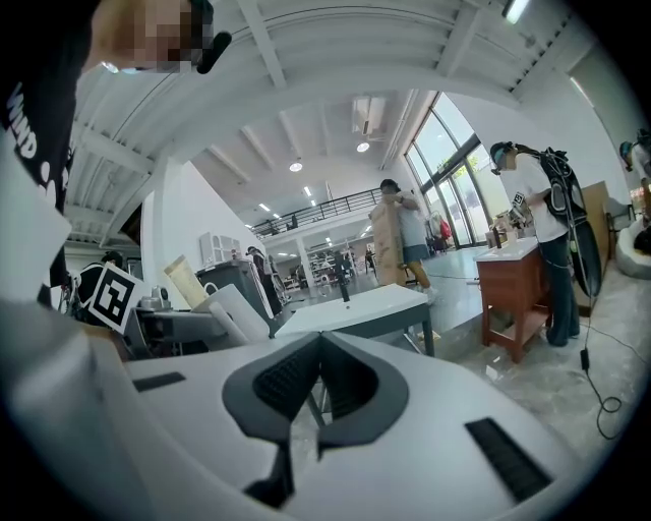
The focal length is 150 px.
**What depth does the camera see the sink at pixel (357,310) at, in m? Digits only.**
0.702

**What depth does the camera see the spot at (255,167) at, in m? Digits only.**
6.011

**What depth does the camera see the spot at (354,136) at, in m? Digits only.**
5.261

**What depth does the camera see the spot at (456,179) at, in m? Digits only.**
3.534

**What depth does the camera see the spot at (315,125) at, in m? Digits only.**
4.750

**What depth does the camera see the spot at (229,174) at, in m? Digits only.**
5.654

